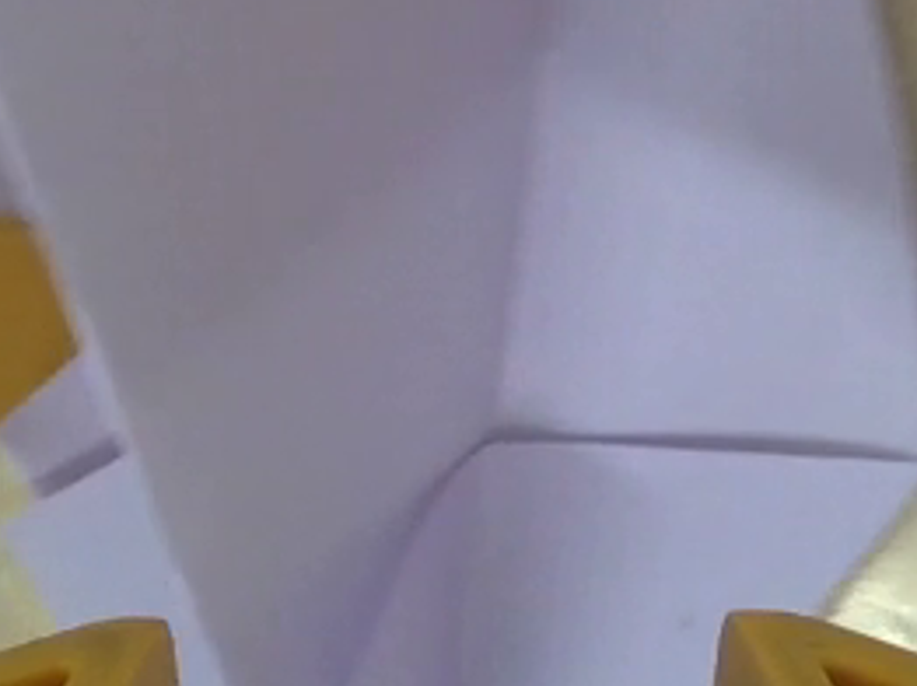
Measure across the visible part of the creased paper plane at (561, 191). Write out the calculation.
Actual span: about 7.5 cm
Edge pixels: (62, 285), (909, 127)
Apparent span = sqrt((909 - 62)^2 + (285 - 127)^2) = 862 px
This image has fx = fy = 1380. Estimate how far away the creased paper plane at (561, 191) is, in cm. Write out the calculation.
Distance from the camera = focal length * actual span / apparent span = 1380 * 7.5 / 862 = 12.0 cm
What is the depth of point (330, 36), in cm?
12.7
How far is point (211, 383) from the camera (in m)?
0.128
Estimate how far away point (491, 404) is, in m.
0.155
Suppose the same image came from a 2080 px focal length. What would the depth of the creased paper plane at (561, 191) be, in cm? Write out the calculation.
Distance from the camera = focal length * actual span / apparent span = 2080 * 7.5 / 862 = 18.1 cm
